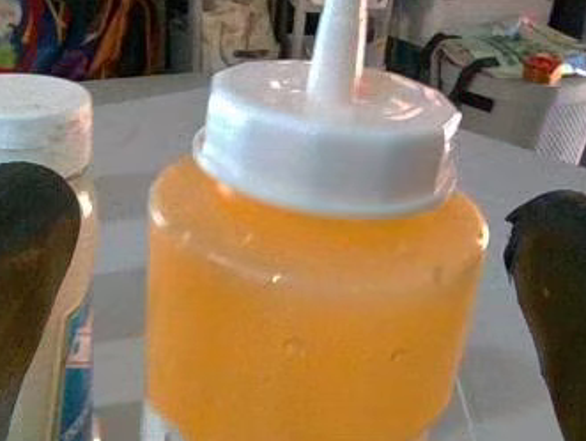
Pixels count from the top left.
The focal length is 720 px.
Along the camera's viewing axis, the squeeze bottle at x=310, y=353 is 111 millimeters out.
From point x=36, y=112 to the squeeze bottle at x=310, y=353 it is 113 millimeters.
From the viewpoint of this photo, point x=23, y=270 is 83 millimeters away.
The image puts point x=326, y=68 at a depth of 113 millimeters.
